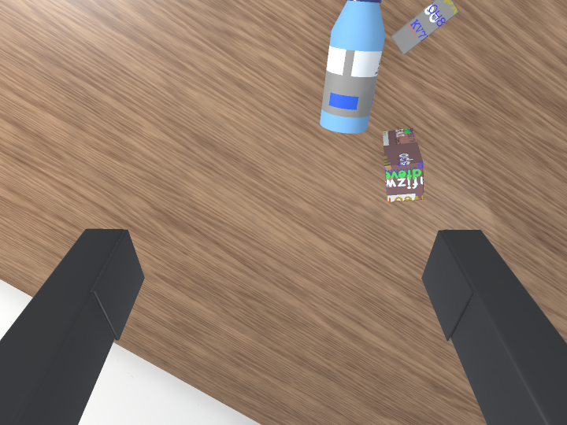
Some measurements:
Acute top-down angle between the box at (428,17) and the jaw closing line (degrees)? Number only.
42
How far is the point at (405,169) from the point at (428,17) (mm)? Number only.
134
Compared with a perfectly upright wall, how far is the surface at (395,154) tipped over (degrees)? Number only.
0
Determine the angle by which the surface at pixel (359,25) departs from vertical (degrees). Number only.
66
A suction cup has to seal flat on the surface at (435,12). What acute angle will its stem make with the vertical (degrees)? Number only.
0
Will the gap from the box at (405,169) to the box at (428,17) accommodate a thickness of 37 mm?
Yes.
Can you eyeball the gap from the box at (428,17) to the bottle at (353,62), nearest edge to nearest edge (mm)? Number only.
9
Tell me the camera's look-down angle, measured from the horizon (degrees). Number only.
57
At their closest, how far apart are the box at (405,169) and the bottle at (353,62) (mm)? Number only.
19
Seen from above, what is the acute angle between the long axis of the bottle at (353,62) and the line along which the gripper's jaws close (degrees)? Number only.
86
